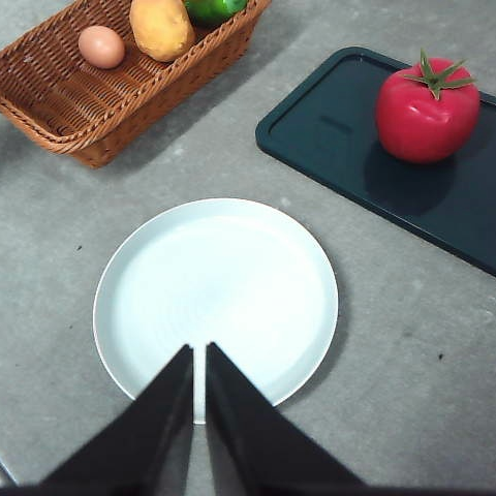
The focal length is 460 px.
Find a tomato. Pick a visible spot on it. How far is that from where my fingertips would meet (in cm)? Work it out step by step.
Where the fingertips would meet: pixel (201, 358), depth ≈ 12.3 cm
Tomato: pixel (426, 110), depth ≈ 35.1 cm
Forward = object depth - fingertip depth = 35.1 - 12.3 = 22.8 cm
Right of the fingertips ≈ 17.1 cm
Down from the fingertips ≈ -13.2 cm
Total distance = sqrt(forward^2 + right^2 + down^2) = sqrt(22.8^2 + 17.1^2 + (-13.2)^2) = 31.4 cm
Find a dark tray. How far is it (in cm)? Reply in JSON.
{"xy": [344, 128], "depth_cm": 43.6}
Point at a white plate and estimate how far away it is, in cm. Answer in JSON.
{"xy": [215, 300], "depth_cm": 36.8}
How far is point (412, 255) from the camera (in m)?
0.361
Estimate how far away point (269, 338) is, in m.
0.344
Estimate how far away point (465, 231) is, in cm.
35.8
